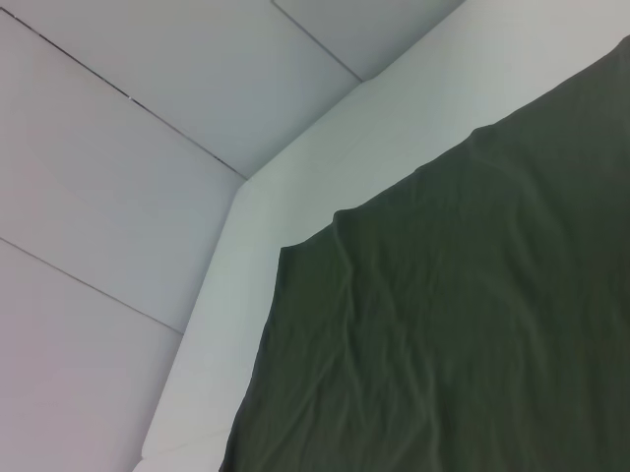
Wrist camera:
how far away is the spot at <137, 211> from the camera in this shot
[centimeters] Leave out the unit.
107.8

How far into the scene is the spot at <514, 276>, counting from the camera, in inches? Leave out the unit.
19.0

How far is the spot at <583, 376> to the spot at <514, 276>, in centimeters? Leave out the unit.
11.2

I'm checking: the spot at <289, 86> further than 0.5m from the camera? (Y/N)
Y

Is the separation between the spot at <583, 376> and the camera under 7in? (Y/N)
N

